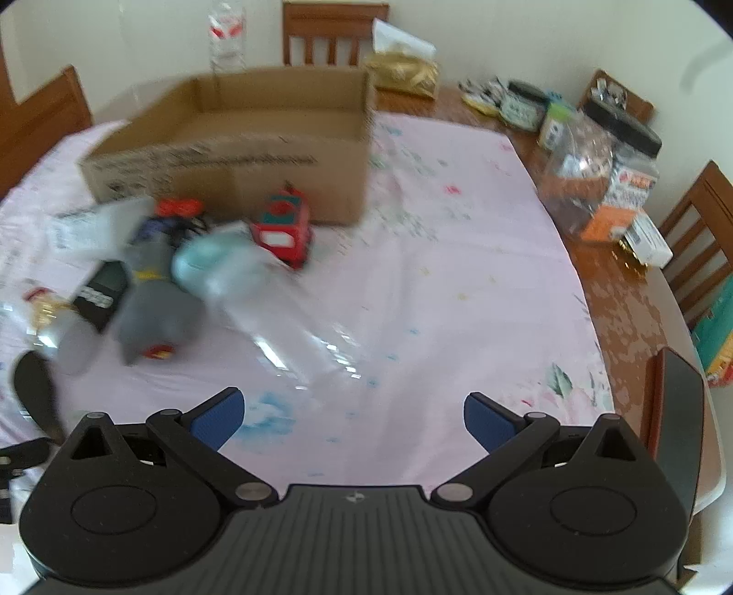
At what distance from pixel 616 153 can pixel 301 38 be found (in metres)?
1.203

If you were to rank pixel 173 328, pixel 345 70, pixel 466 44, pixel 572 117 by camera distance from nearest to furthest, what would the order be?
pixel 173 328, pixel 572 117, pixel 345 70, pixel 466 44

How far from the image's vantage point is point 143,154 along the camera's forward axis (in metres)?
0.201

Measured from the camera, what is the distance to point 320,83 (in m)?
0.362

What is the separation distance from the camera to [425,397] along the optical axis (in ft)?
0.627

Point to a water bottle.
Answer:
(227, 36)

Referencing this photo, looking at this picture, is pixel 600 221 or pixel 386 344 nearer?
pixel 386 344

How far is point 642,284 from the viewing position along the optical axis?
0.271m

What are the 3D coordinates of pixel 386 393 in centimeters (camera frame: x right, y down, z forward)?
(1.9, 4.5, 19.1)

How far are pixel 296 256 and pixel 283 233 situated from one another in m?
0.020

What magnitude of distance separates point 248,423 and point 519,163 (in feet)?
1.387

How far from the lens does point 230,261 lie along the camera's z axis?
181 mm

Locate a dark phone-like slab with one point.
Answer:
[677,412]

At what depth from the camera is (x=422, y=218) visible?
28.4 cm

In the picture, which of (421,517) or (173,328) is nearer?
(421,517)

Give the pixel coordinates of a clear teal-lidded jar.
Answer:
[265, 298]

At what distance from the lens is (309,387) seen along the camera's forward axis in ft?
0.624

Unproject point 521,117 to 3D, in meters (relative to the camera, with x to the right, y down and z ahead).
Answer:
(0.265, -0.314, 0.430)

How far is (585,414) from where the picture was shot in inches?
7.37

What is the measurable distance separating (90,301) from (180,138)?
245 mm

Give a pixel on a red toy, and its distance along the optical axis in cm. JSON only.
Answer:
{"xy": [284, 231], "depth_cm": 20.1}
